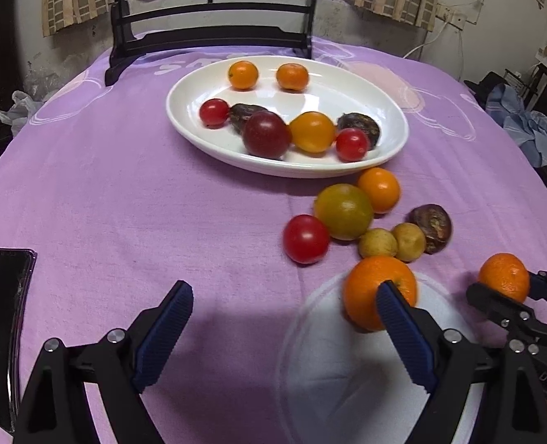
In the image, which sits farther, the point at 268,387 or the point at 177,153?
the point at 177,153

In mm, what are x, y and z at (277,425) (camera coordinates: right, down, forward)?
(1, 108, 103)

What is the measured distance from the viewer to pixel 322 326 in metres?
0.14

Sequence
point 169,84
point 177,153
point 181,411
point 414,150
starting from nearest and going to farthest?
point 181,411 → point 177,153 → point 414,150 → point 169,84

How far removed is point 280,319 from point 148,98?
0.983 feet

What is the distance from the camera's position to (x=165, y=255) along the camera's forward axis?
157 mm

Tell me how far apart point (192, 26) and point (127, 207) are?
100.5 centimetres

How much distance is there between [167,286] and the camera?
14.5 centimetres

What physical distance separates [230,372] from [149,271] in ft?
0.27

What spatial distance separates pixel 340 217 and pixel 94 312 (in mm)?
171

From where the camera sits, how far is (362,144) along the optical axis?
196 millimetres

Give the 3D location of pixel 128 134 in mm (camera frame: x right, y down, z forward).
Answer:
(-156, -93, 228)

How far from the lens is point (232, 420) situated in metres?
0.10

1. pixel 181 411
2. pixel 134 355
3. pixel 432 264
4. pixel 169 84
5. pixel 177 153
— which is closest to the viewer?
pixel 134 355

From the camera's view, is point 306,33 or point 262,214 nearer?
point 262,214

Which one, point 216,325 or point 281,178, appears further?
point 281,178

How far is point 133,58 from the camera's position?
36.9 centimetres

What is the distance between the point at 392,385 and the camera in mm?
117

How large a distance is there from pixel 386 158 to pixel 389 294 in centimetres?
12.3

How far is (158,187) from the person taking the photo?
0.19 m

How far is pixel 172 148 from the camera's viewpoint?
8.61 inches

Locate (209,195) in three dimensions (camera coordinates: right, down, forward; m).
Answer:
(-0.049, -0.020, 0.190)

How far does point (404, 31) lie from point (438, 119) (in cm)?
87.2
